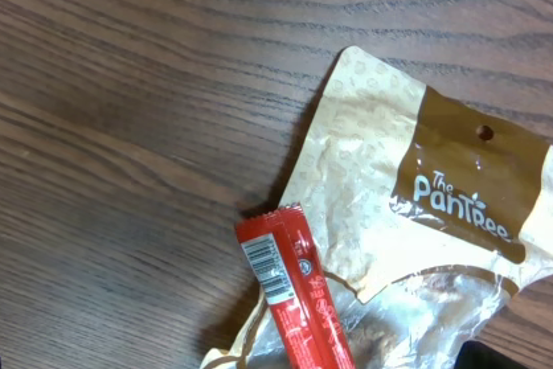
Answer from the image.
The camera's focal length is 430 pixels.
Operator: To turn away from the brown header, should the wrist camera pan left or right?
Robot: left
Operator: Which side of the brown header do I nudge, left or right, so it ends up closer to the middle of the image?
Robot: right
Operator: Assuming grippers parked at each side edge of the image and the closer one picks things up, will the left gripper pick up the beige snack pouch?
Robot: no
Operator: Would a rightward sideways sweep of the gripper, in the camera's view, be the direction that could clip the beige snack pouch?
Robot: yes
